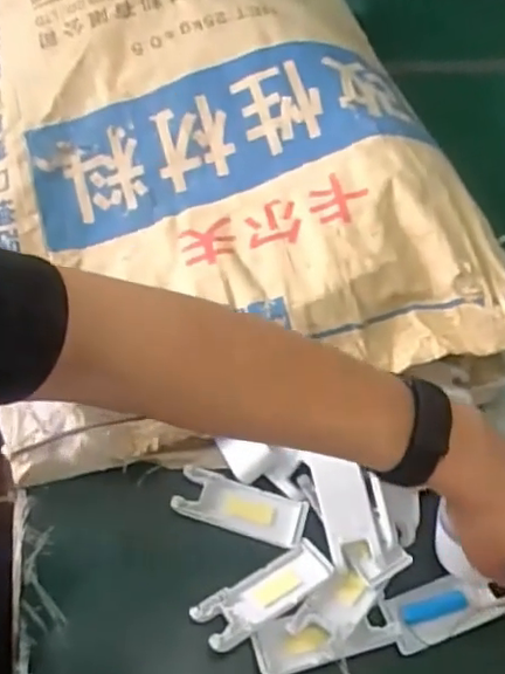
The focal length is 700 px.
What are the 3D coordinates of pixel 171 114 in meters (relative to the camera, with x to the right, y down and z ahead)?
(-0.085, -0.233, 0.720)

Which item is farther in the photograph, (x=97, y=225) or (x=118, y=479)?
(x=97, y=225)

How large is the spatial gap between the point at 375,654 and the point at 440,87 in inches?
30.68

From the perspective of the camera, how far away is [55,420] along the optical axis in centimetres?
55.0

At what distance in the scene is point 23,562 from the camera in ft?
1.755

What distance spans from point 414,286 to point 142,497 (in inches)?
11.52

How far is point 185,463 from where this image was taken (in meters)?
0.593

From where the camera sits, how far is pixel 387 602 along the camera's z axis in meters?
0.531

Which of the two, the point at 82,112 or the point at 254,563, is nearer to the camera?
the point at 254,563

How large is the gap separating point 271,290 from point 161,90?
0.291 meters

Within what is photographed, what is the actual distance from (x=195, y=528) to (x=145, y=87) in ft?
1.551

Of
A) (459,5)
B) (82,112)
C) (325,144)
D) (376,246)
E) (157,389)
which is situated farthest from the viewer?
(459,5)

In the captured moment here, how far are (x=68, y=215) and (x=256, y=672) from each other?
0.457m

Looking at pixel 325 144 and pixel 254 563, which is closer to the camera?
pixel 254 563

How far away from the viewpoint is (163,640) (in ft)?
1.692

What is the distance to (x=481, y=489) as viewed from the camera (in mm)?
417

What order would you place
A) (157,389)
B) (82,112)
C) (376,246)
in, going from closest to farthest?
(157,389)
(376,246)
(82,112)

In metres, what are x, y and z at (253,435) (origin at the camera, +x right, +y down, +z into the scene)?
(0.000, 0.057, 0.406)

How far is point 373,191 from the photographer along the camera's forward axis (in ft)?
2.035

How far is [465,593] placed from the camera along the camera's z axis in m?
0.535

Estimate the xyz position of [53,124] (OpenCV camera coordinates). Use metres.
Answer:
(-0.217, -0.231, 0.747)

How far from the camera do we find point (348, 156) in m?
0.639

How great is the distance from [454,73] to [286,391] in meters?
0.794
